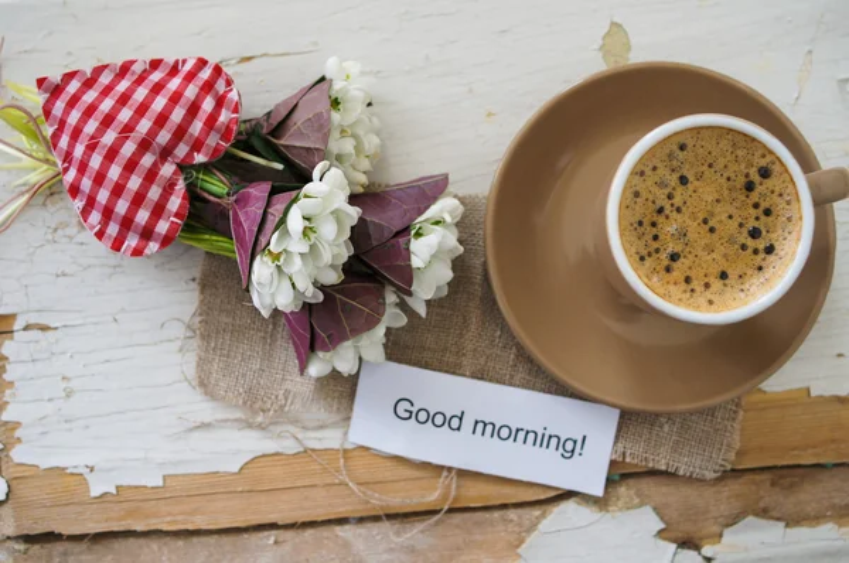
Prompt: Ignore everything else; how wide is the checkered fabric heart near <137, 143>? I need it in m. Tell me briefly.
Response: Side to side, the width of the checkered fabric heart near <137, 143> is about 0.077 metres.

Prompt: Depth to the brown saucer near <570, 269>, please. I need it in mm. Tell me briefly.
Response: The camera sees the brown saucer near <570, 269> at a depth of 445 millimetres.

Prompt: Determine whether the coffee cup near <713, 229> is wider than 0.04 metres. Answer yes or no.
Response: yes

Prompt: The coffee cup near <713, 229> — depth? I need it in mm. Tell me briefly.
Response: Relative to the camera, the coffee cup near <713, 229> sits at a depth of 421 millimetres.

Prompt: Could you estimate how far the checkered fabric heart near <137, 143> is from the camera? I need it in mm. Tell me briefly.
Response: Looking through the camera, the checkered fabric heart near <137, 143> is about 424 millimetres away.

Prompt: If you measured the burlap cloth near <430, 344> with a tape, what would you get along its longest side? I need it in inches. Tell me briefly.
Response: The longest side of the burlap cloth near <430, 344> is approximately 9.3 inches.

